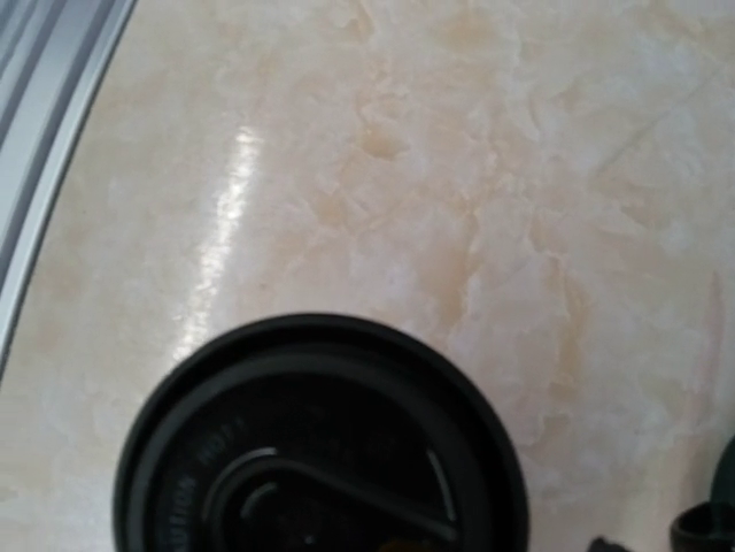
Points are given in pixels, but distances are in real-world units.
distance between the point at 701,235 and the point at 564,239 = 64 millimeters.
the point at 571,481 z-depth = 216 millimeters.
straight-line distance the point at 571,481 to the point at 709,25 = 231 millimeters.
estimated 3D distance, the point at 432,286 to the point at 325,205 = 56 millimeters.
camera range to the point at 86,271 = 245 millimeters.
